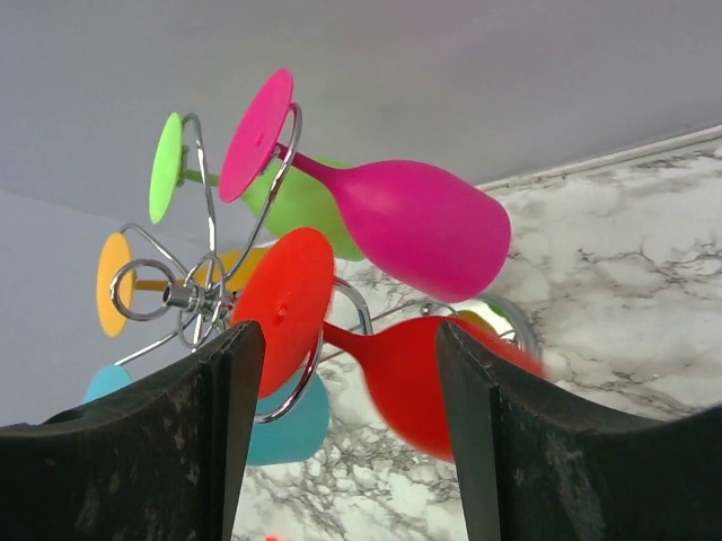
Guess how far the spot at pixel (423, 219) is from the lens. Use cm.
24.6 cm
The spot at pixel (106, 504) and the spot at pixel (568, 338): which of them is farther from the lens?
the spot at pixel (568, 338)
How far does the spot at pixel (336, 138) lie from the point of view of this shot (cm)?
44.6 cm
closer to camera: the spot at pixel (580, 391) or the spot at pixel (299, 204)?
the spot at pixel (299, 204)
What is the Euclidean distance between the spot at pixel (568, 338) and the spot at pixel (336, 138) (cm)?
30.1 cm
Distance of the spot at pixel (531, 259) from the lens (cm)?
46.8 cm
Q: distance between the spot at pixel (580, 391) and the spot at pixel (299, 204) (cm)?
30.5 cm
